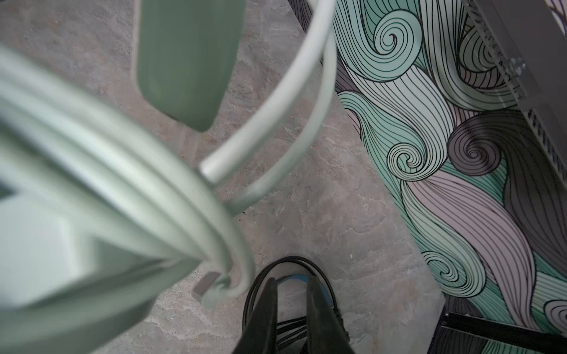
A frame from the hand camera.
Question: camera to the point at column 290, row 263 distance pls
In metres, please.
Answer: ~0.396 m

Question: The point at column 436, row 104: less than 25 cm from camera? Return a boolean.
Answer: False

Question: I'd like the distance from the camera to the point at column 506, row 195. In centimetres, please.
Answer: ~45.1 cm

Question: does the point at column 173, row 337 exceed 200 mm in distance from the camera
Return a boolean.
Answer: True

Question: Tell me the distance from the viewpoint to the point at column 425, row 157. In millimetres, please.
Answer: ~546 mm

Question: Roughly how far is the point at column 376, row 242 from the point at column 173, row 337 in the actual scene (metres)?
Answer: ~0.473 m

